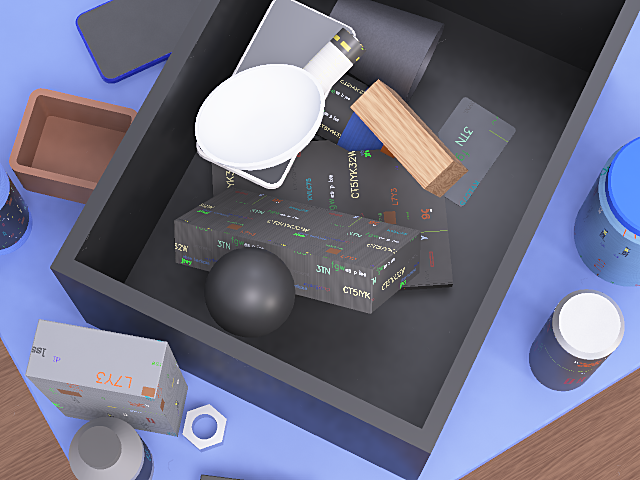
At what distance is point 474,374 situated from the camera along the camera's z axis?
1186 mm

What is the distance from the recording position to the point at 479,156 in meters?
1.24

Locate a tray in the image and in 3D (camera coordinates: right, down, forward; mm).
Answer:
(66, 143), at (-216, -82, 1240)

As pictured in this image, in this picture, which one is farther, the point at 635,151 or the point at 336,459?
the point at 336,459

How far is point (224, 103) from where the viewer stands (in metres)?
1.13

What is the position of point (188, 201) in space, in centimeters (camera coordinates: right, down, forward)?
(-11.1, -3.2, 122.5)

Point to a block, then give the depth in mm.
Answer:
(409, 139), 1113 mm

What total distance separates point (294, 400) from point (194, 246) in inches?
5.90

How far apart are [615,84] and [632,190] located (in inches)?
7.90

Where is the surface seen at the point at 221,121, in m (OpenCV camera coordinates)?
(-0.076, -0.092, 1.124)

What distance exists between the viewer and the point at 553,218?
1224mm

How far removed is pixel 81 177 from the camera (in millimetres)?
1231

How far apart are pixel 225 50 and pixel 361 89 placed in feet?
0.38

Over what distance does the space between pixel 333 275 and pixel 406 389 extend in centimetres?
16.0

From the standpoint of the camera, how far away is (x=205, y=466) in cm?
116.5

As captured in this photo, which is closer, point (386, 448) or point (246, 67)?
point (386, 448)

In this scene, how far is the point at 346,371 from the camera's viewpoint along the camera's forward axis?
1184 millimetres

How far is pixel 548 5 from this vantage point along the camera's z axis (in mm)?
1184
